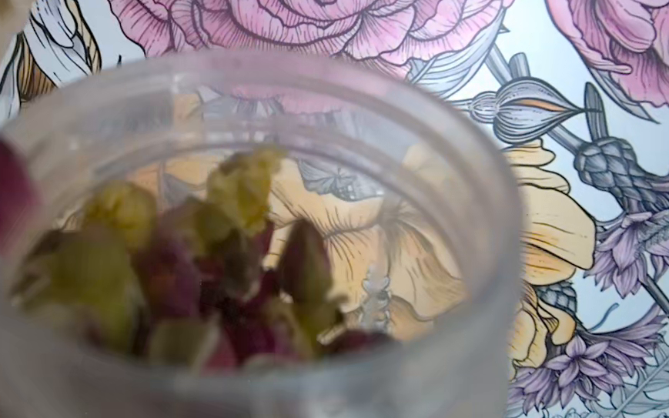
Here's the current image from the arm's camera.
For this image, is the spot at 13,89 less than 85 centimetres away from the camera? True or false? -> true
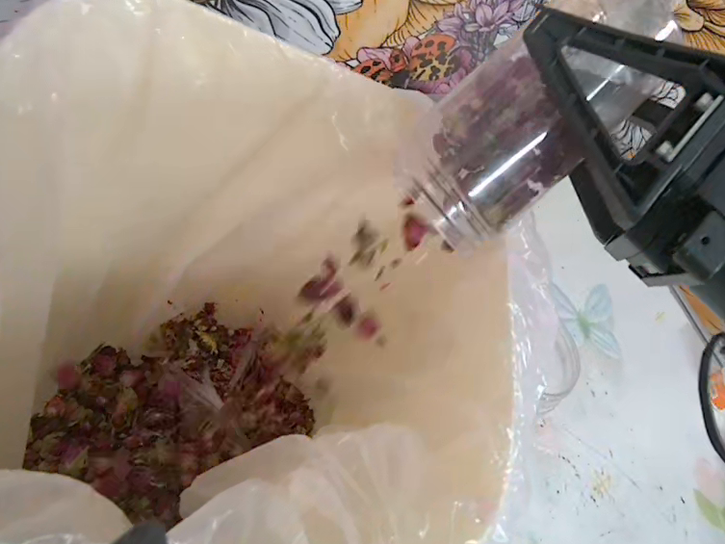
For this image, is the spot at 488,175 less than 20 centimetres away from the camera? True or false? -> false
